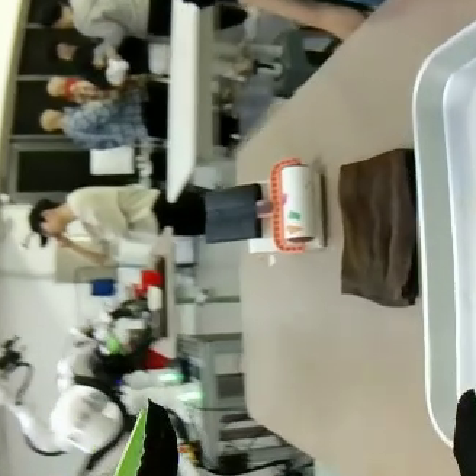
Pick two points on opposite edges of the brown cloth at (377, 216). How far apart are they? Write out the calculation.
Real size ≈ 16.8 cm
Edges: (376, 156), (380, 304)
Apparent size = √((380 - 376)² + (304 - 156)²) = 148 px
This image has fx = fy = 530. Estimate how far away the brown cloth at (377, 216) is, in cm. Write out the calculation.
Depth = focal length × real size / apparent size = 530 × 16.8 / 148 = 60.2 cm
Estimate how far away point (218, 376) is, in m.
2.529
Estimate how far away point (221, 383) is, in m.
2.518
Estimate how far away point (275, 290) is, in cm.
97.0
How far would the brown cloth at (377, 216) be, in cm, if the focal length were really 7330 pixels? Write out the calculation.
Depth = focal length × real size / apparent size = 7330 × 16.8 / 148 = 832.1 cm
